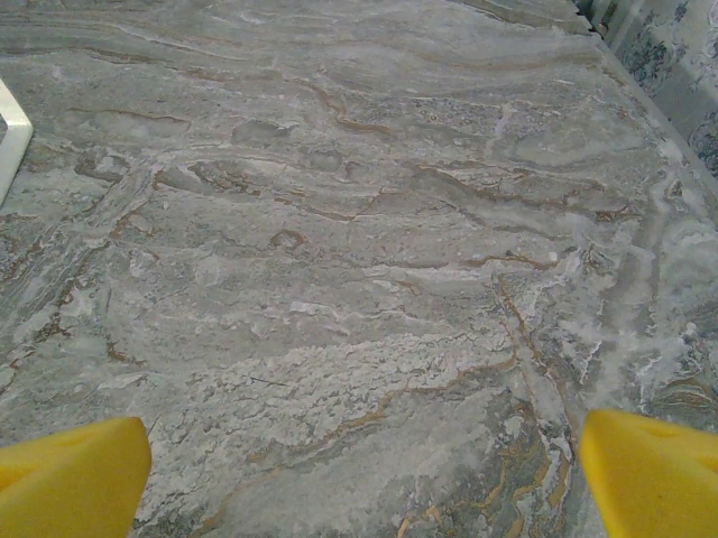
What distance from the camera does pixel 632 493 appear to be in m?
0.078

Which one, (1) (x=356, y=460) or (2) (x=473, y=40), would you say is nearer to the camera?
(1) (x=356, y=460)

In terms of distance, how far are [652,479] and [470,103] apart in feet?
0.796

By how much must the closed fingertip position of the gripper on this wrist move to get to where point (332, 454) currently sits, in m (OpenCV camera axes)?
(-0.011, 0.027, 0.055)

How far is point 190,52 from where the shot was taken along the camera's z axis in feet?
0.922

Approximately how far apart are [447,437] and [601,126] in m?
0.221

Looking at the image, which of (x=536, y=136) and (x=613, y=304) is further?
(x=536, y=136)

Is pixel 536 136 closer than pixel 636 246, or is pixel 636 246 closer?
pixel 636 246

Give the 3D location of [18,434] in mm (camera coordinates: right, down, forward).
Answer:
(-114, 55, 144)

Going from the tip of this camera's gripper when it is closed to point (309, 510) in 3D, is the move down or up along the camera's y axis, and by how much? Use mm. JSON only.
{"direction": "down", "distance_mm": 41}

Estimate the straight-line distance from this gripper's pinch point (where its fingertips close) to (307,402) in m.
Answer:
0.069

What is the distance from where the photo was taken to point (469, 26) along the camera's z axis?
32.8 cm

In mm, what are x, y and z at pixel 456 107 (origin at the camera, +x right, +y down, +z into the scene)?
(58, -100, 268)

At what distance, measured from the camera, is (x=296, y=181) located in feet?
0.726

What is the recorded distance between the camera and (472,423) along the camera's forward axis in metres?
0.158

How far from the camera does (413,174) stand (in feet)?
0.756

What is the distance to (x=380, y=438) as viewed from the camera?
15.2 centimetres

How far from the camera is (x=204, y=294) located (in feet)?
0.590

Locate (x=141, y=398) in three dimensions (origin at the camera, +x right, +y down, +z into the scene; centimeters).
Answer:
(-7.7, 4.6, 15.4)

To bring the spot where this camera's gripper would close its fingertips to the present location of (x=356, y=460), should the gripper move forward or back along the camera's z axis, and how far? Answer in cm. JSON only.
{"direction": "forward", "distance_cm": 5.4}

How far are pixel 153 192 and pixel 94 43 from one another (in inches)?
5.83

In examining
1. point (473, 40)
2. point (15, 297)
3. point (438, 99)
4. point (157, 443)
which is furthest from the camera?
point (473, 40)

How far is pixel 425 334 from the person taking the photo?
0.580 ft

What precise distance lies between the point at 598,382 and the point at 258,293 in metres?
0.140

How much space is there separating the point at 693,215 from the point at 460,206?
0.126 metres

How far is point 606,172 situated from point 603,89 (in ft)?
0.287

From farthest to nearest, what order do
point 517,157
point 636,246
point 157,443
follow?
point 517,157 → point 636,246 → point 157,443
